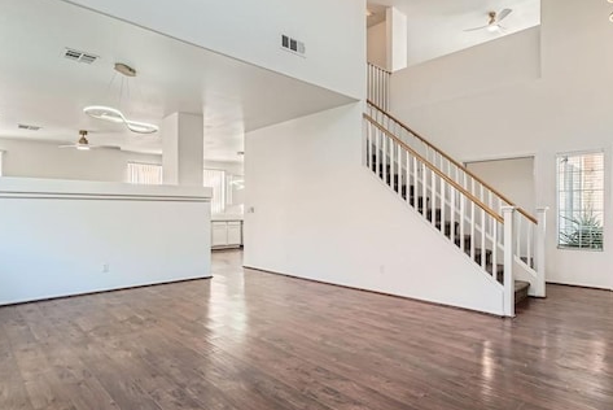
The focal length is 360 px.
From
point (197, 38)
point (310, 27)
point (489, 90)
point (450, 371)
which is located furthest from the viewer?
point (489, 90)

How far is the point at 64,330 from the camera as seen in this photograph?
13.0 feet

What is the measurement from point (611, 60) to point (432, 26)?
204 inches

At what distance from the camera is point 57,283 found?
216 inches

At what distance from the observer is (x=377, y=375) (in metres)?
2.62

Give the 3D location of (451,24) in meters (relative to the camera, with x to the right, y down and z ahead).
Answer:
(3.78, -4.67, 9.12)

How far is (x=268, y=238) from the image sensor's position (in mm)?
7410

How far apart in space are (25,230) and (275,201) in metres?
3.80

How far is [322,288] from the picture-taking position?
18.7ft

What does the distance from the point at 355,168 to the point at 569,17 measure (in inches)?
161

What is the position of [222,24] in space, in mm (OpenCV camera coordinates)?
(-935, -2055, 4252)

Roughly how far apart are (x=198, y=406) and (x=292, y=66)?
4066 millimetres

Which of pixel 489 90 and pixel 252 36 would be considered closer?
pixel 252 36

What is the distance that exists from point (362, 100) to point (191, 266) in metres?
4.19

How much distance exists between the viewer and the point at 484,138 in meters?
6.19

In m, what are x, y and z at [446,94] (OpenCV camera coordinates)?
(2.72, -2.13, 6.78)

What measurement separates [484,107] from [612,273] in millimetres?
3305

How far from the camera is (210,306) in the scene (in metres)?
4.75

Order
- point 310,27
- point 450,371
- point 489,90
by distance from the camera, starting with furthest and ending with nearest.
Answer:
point 489,90 → point 310,27 → point 450,371

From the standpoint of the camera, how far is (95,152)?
1073 centimetres

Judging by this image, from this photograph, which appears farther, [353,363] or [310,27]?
[310,27]

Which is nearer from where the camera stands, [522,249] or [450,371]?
[450,371]

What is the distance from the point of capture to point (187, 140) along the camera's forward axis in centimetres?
704
